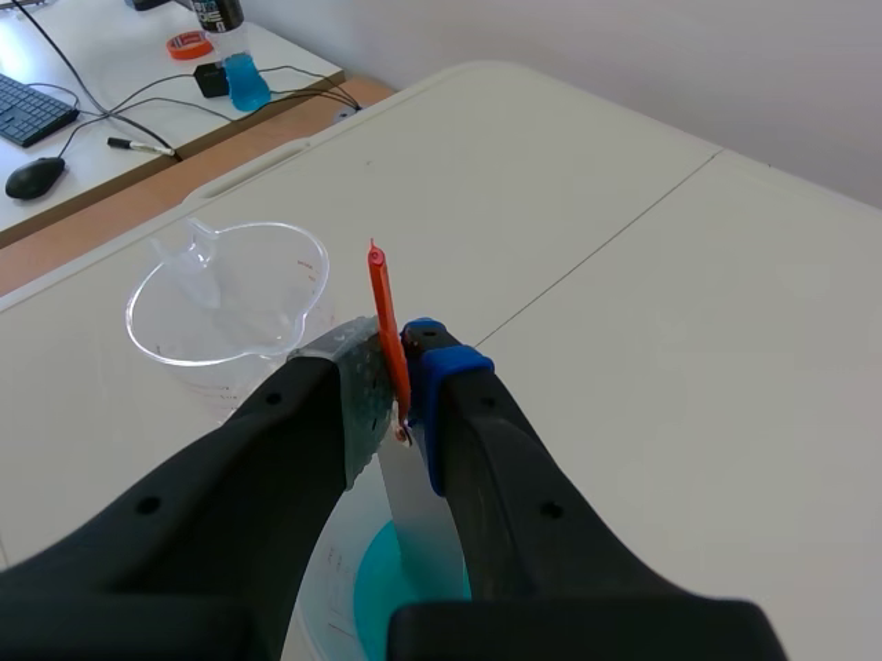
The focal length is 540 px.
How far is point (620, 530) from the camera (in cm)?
25.2
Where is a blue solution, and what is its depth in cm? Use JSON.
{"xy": [250, 90], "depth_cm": 92.8}
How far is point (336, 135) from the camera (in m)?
0.481
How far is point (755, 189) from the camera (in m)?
0.392
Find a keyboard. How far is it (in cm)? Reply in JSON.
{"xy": [32, 116], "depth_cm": 95.7}
